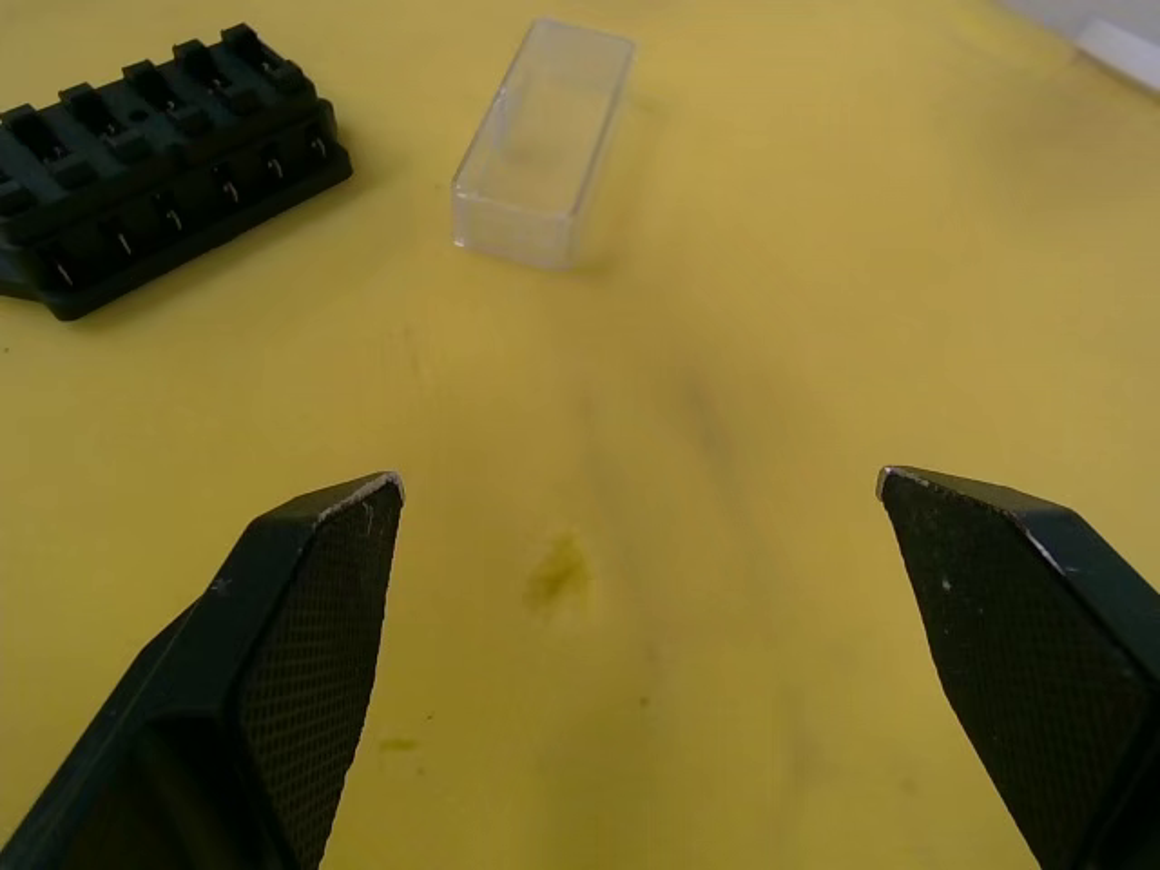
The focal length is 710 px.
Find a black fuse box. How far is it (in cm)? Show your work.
Location: (138, 173)
Endpoints: (121, 81), (189, 260)
Size in the image = √((189 − 121)² + (260 − 81)²) = 191 px
Actual size ≈ 5.2 cm
Distance from the camera = focal length × actual size ÷ size in the image = 710 × 5.2 ÷ 191 = 19.3 cm
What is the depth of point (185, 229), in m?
0.193
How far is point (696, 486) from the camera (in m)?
0.177
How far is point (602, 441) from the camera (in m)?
0.181
